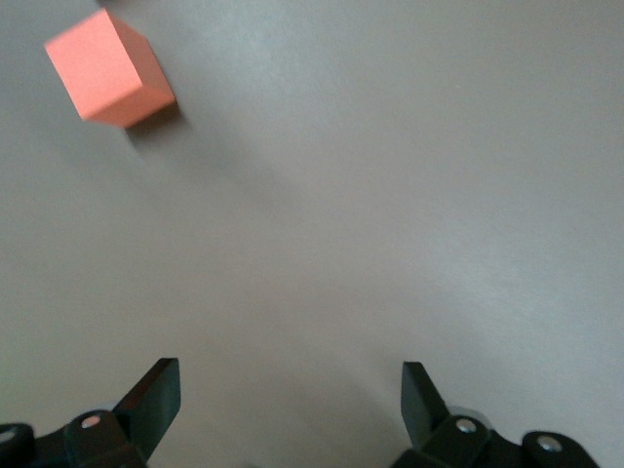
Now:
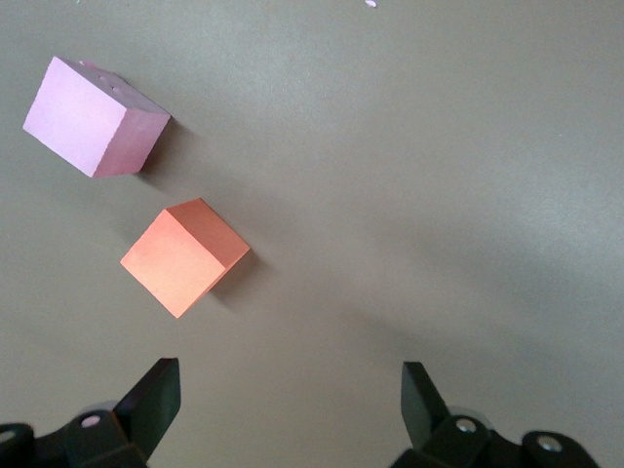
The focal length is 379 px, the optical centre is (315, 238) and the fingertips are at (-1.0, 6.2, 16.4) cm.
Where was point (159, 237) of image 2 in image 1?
[90, 34]
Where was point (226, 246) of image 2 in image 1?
[152, 77]
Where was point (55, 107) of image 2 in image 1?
out of view
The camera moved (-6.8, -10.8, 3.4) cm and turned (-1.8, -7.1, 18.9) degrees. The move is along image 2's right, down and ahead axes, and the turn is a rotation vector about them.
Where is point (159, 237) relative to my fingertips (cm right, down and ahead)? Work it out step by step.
In image 1: (90, 34)
Lens distortion: small
Without the rotation = (90, 34) rotated by (1.8, 7.1, -18.9) degrees = (95, 106)
Disparity in y = 106 - 237 = -131 px
Pixels from centre = 106 - 238 = -132 px
Depth = (focal length * move down - pixels from centre * move ahead) / disparity = (379 * (-10.8) - (-132) * 3.4) / (-131) = (-4093.2 - (-448.8)) / (-131) = -3644.4 / (-131) = 27.8 cm
Right of the camera = (x - centre x) * depth / focal length = (159 - 315) * 27.8 / 379 = -11.4 cm
Down from the camera = (y - centre y) * depth / focal length = (237 - 238) * 27.8 / 379 = -0.1 cm
From the fingertips = (right, down, depth) - fingertips = (-11.4, -0.1, 27.8) - (-1.0, 6.2, 16.4) = (-10.4, -6.3, 11.4) cm
Between the fingers? no
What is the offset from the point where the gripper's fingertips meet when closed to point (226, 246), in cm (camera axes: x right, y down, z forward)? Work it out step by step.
In image 1: (152, 77)
Lens distortion: small
Without the rotation = (152, 77) rotated by (1.8, 7.1, -18.9) degrees = (160, 124)
Disparity in y = 124 - 246 = -122 px
Pixels from centre = 124 - 238 = -114 px
Depth = (focal length * move down - pixels from centre * move ahead) / disparity = (379 * (-10.8) - (-114) * 3.4) / (-122) = (-4093.2 - (-387.6)) / (-122) = -3705.6 / (-122) = 30.4 cm
Right of the camera = (x - centre x) * depth / focal length = (226 - 315) * 30.4 / 379 = -7.1 cm
Down from the camera = (y - centre y) * depth / focal length = (246 - 238) * 30.4 / 379 = 0.6 cm
From the fingertips = (right, down, depth) - fingertips = (-7.1, 0.6, 30.4) - (-1.0, 6.2, 16.4) = (-6.1, -5.6, 14.0) cm
Between the fingers? no
